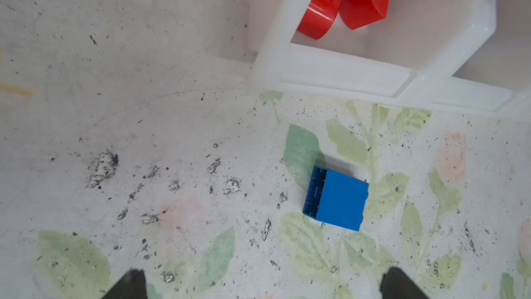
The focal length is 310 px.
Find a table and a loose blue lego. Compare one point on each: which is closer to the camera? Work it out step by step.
Table: at (26, 180), depth ~ 13.8 cm
Loose blue lego: at (338, 198), depth ~ 20.0 cm
Comparison: 13.8 < 20.0
Answer: table
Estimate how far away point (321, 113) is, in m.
0.214
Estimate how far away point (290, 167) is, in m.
0.201
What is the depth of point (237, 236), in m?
0.183
